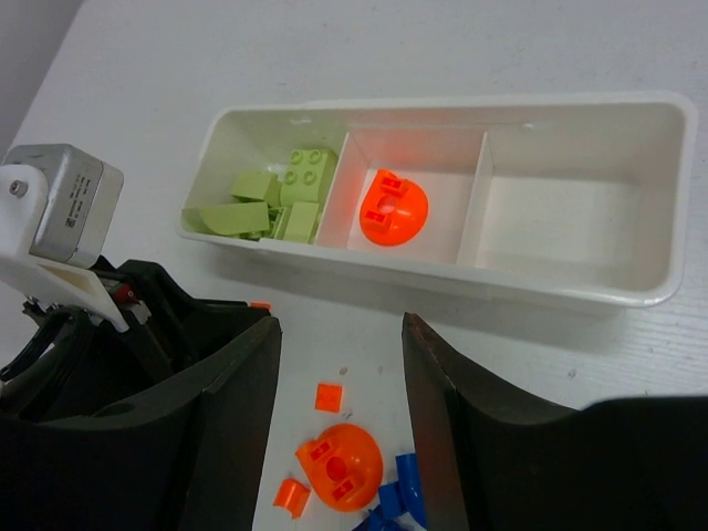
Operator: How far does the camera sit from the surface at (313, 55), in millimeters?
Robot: 372 mm.
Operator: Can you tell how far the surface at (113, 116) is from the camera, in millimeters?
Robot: 469 mm.
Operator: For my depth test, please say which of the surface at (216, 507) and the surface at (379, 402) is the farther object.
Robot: The surface at (379, 402).
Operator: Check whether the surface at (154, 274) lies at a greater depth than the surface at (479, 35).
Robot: No.
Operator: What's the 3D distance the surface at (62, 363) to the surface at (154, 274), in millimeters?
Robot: 49 mm.
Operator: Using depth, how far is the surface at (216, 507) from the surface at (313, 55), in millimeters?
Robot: 369 mm.
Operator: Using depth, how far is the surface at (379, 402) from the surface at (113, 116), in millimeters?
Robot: 425 mm.
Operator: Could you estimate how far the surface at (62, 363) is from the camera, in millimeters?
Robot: 170 mm.
